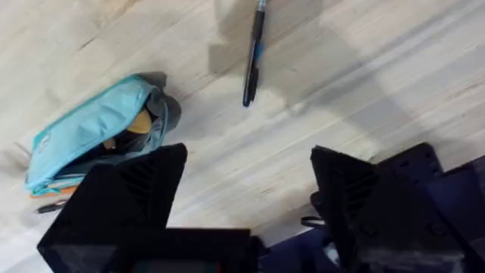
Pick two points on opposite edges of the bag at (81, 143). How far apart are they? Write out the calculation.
Actual span ≈ 23.9 cm
Edge pixels: (26, 172), (171, 97)
Span in the image = sqrt((171 - 26)^2 + (172 - 97)^2) = 163 px
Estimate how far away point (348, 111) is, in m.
0.406
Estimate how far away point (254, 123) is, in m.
0.417
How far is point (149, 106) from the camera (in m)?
0.368
